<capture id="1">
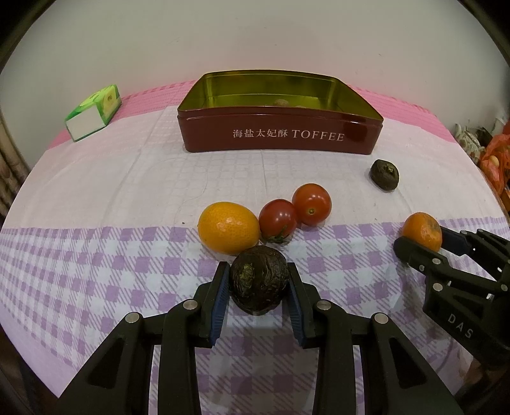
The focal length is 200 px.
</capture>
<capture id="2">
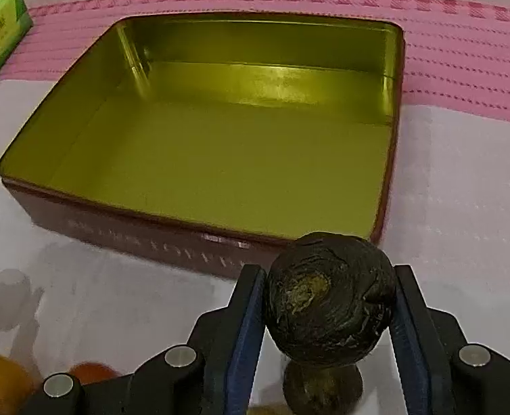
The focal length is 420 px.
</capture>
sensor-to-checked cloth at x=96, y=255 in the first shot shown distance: 126 mm.
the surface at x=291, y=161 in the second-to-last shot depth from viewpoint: 192 mm.
